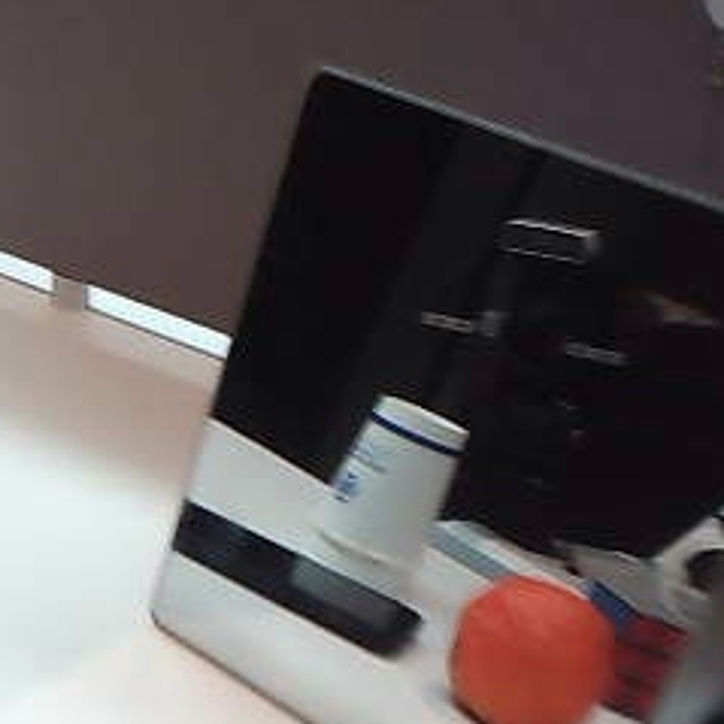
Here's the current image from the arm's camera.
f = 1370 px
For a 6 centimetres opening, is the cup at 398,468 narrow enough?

Yes

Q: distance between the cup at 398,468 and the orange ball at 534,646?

Approx. 7.7 centimetres

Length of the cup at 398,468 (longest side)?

Approx. 5.9 centimetres

